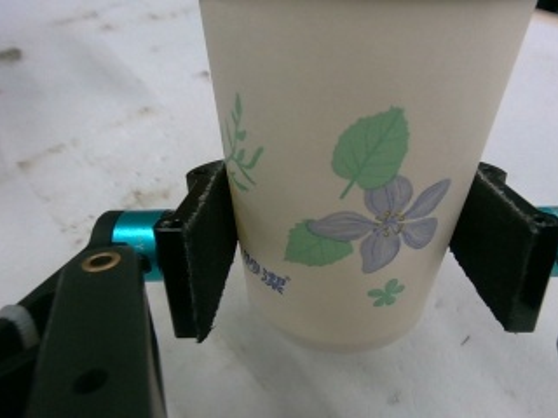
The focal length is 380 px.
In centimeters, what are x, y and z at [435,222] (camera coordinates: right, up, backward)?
(3.4, -0.3, -7.9)

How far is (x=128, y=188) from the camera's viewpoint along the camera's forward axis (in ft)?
0.616

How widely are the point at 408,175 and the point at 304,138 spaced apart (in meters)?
0.021

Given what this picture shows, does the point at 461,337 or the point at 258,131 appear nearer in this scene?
the point at 258,131

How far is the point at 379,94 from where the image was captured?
5.9 cm

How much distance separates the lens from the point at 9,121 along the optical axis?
0.236 meters

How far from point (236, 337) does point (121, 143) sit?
134 millimetres

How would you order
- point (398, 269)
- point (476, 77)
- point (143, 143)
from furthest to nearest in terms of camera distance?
point (143, 143) → point (398, 269) → point (476, 77)

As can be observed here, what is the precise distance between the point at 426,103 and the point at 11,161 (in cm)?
22.1

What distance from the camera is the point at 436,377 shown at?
11.7 centimetres

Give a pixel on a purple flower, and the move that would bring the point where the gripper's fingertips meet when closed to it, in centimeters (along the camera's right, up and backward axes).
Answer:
(386, 223), offset (0.3, 0.3, 3.7)

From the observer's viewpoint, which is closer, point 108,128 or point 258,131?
point 258,131

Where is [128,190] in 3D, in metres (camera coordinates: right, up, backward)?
(-0.071, 0.009, -0.187)

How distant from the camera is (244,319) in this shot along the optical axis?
5.37 inches

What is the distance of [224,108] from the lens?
77 millimetres

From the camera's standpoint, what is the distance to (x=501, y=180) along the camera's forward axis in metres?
0.087

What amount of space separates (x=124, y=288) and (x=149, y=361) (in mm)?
17

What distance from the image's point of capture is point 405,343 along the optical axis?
125mm
